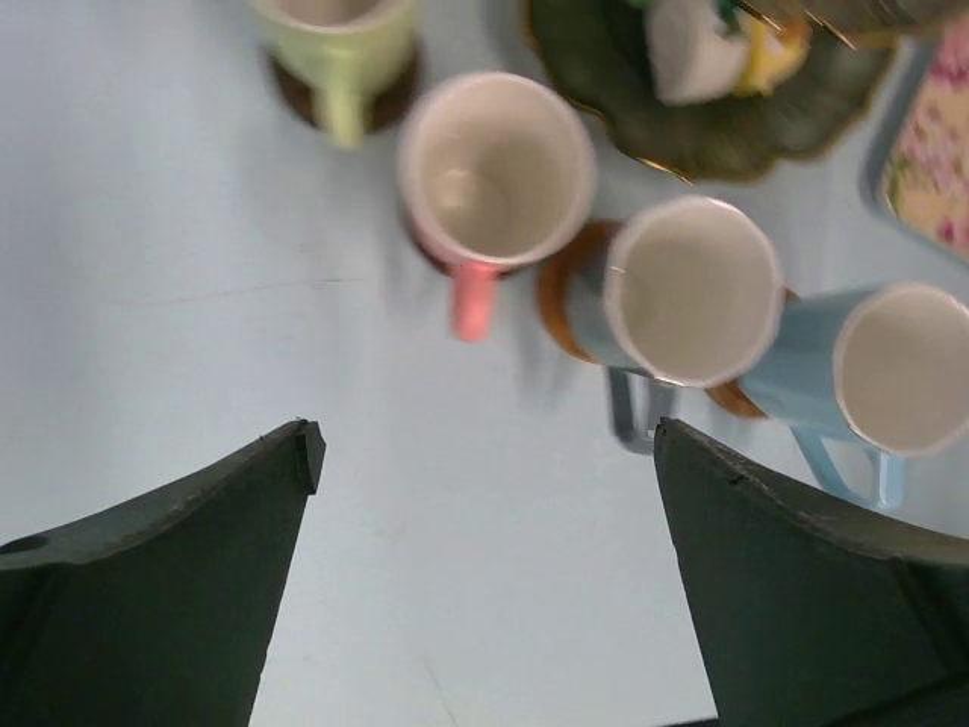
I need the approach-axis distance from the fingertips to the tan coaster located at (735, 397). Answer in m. 0.152 m.
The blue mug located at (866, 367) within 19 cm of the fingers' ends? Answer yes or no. No.
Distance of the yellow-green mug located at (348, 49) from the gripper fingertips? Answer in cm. 20.2 cm.
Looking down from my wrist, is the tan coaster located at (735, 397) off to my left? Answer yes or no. No.
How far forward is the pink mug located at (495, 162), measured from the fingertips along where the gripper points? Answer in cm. 22.6 cm.
